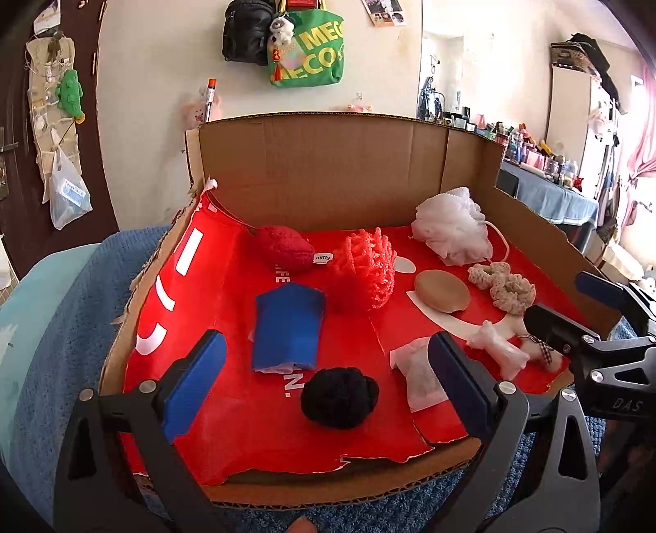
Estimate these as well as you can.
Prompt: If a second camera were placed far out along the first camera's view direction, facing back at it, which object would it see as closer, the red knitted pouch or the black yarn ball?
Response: the red knitted pouch

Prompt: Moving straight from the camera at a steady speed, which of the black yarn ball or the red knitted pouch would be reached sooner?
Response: the black yarn ball

